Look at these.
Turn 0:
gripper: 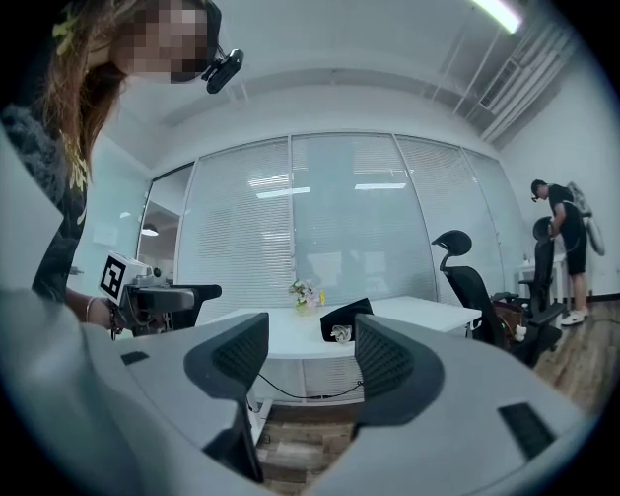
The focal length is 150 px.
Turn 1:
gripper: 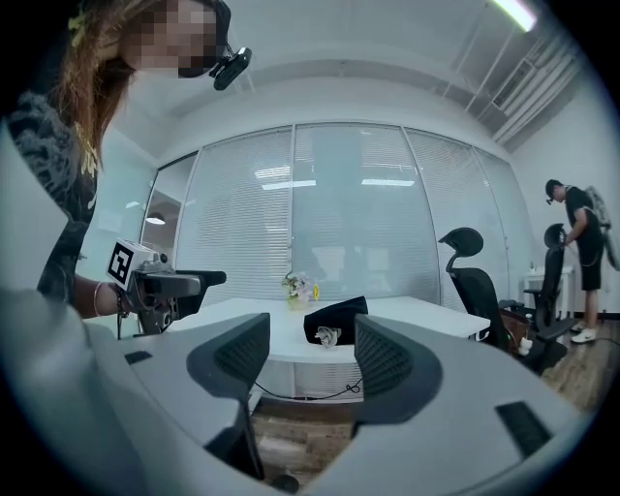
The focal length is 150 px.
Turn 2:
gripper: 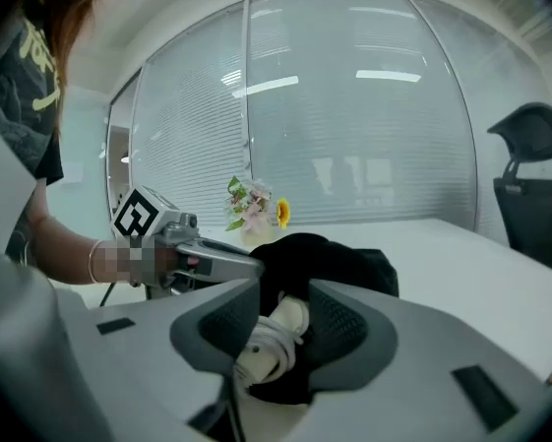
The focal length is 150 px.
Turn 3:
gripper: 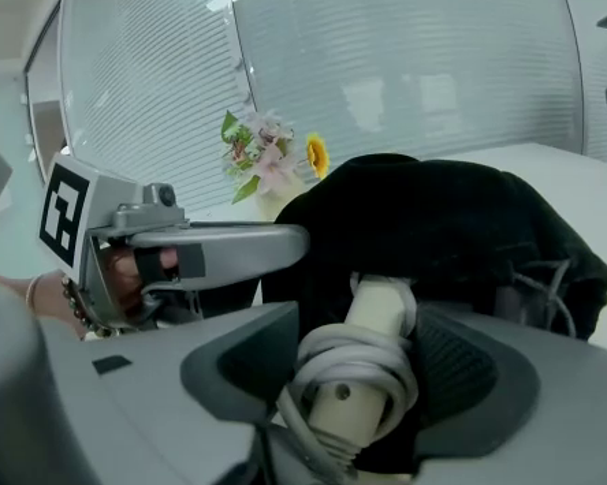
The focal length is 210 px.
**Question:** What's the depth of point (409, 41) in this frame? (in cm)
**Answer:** 31.3 cm

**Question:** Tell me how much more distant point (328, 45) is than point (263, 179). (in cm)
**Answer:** 5.5 cm

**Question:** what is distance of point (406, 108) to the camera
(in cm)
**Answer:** 41.1 cm

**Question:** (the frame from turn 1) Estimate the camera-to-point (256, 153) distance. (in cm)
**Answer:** 119.7 cm

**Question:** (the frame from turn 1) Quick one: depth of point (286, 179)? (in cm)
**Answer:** 110.4 cm

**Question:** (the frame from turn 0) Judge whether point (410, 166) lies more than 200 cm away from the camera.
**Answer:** no

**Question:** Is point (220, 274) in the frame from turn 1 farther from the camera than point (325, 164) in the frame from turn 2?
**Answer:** no

